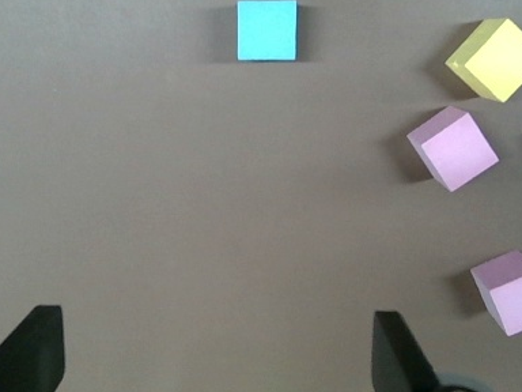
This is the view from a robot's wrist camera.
> Should the end effector go left or right so it's aligned with the sky-blue block at (265, 29)?
right
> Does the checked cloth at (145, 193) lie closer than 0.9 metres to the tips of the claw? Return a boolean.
Not in view
